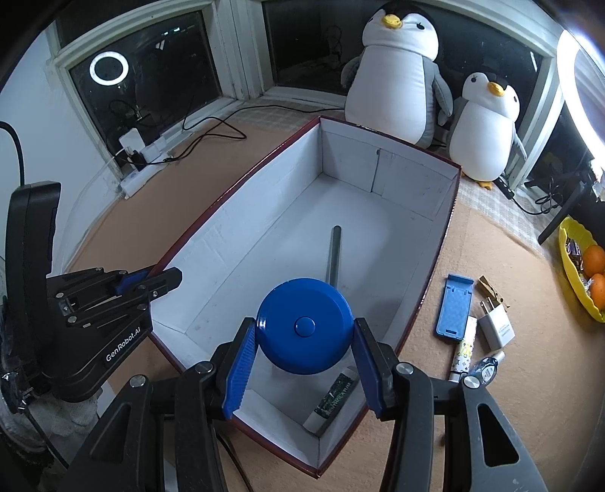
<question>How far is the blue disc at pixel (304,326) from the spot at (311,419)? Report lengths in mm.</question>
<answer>133 mm</answer>
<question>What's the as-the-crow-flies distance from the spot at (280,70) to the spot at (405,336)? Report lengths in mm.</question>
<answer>705 mm</answer>
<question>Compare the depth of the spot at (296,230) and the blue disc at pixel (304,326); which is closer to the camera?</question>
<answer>the blue disc at pixel (304,326)</answer>
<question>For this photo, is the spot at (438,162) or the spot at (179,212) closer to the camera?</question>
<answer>the spot at (438,162)</answer>
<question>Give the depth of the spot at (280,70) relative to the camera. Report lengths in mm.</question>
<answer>494 mm</answer>
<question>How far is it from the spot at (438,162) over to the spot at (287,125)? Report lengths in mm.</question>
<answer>343 mm</answer>
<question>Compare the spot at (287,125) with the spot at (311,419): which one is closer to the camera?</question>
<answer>the spot at (311,419)</answer>
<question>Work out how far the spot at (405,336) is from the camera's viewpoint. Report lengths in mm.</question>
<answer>126 mm</answer>
